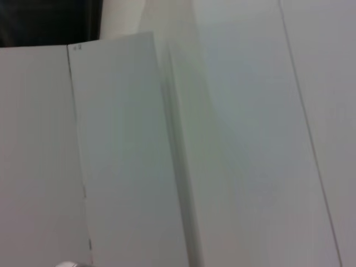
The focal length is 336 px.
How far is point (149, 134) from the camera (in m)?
1.409
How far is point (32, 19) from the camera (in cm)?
302.1
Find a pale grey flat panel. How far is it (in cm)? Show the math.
Position in the image: (119, 156)
Opposite edges: (80, 163), (169, 149)
Apparent span = sqrt((169 - 80)^2 + (163 - 149)^2) = 90 px
Actual span: about 36.9 cm
Depth = focal length * actual span / apparent span = 336 * 36.9 / 90 = 137.8 cm
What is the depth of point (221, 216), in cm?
102.1
